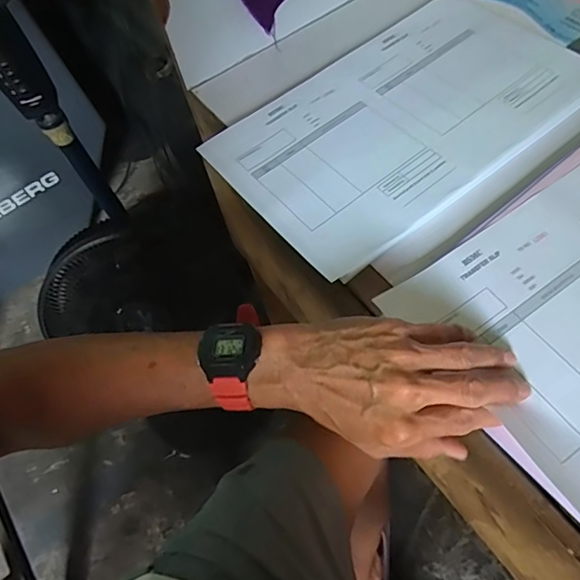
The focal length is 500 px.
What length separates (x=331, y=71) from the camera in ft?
1.78

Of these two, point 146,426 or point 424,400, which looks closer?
point 424,400

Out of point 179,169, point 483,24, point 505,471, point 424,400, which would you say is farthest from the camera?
point 179,169

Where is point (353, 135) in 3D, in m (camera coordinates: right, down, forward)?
(0.064, -0.156, 0.491)

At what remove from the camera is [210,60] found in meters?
0.56

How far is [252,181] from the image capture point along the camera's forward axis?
0.48 meters

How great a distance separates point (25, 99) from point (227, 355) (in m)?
0.79

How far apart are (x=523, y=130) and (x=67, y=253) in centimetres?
59.2

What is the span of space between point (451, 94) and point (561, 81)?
111 mm

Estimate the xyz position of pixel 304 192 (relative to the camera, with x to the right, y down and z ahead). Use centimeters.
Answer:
(1.4, -9.3, 46.6)

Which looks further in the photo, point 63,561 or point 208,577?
point 63,561

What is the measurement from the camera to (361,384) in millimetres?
314

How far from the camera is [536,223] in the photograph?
0.41 m

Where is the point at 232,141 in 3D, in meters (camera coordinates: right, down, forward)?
(-0.059, -0.153, 0.506)

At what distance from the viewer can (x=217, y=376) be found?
0.33 metres

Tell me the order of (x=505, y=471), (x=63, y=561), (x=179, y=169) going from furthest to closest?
(x=179, y=169) → (x=63, y=561) → (x=505, y=471)

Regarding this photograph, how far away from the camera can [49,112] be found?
913 mm

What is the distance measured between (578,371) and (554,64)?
0.34m

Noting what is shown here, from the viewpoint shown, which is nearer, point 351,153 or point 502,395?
point 502,395

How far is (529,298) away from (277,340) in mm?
199

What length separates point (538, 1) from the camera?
1.898ft

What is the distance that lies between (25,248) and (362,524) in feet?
4.37

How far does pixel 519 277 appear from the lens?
0.39 metres
